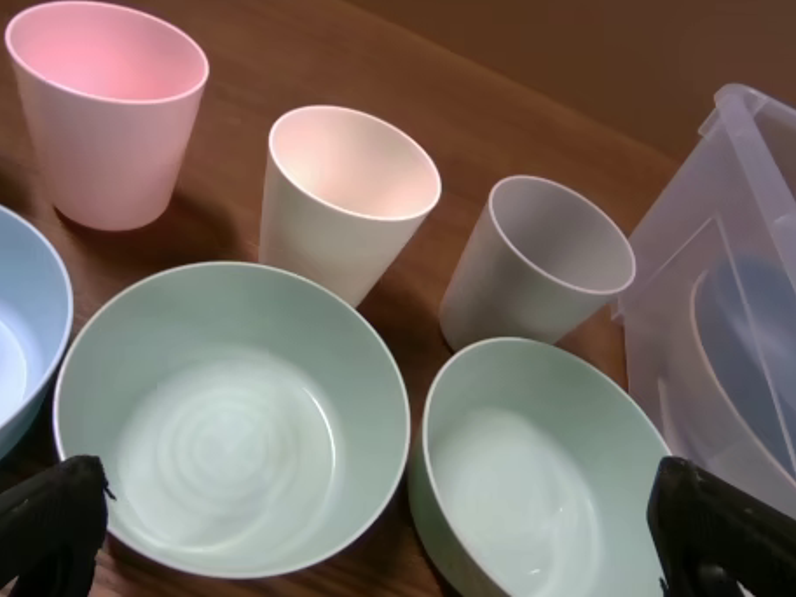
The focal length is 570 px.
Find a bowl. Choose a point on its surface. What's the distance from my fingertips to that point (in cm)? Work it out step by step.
Where the fingertips would meet: at (376, 484), depth ≈ 9.5 cm
Bowl: at (231, 397), depth ≈ 24.2 cm
Forward = object depth − fingertip depth = 24.2 − 9.5 = 14.7 cm
Right of the fingertips ≈ -6.4 cm
Down from the fingertips ≈ 1.5 cm
Total distance = √(forward² + right² + down²) = √(14.7² + (-6.4)² + 1.5²) = 16.1 cm
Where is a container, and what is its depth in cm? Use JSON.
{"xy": [786, 236], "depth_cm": 22.4}
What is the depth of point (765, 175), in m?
0.259
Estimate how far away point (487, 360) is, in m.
0.252
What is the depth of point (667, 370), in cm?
30.2
